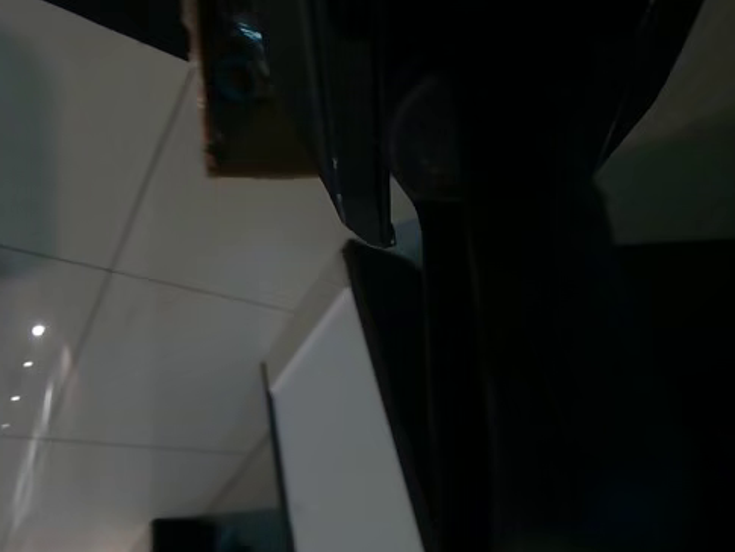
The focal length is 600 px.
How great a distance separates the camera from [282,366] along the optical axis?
100.7cm

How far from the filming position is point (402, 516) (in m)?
0.683

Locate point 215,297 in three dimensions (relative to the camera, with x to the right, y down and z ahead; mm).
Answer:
(-237, 35, 956)

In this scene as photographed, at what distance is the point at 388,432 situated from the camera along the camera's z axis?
29.10 inches

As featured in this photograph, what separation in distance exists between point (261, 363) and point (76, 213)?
1.351 feet

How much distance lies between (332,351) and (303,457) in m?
0.165

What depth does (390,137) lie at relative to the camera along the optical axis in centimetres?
7.3

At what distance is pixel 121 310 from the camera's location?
0.929 metres

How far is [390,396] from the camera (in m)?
0.752

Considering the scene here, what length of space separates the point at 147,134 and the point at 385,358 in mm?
409

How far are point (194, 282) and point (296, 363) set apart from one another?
20.3cm

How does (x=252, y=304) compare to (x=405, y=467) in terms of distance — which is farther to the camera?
(x=252, y=304)

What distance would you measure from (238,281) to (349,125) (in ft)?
2.938

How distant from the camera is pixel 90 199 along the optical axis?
0.806 meters

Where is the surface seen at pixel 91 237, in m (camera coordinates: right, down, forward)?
(-0.375, -0.052, 0.839)

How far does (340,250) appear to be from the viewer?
94.5 centimetres

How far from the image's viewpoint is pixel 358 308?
85.5 centimetres

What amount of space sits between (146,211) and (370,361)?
36.4cm

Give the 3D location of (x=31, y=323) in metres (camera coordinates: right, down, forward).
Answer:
(-0.498, 0.072, 0.907)
